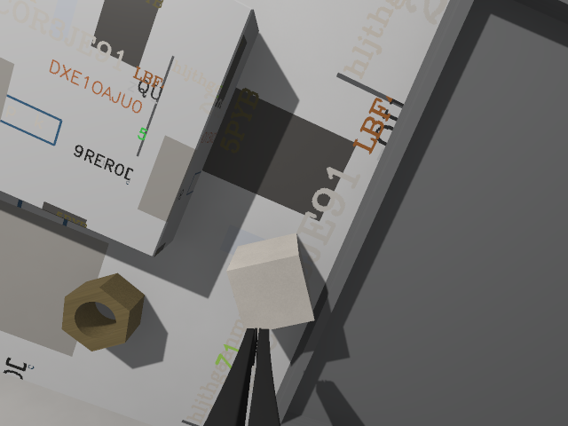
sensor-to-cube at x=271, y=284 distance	0.160 meters
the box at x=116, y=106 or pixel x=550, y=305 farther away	pixel x=550, y=305
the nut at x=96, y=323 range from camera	0.199 meters
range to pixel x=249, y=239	0.194 meters
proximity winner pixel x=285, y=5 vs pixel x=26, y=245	pixel x=285, y=5
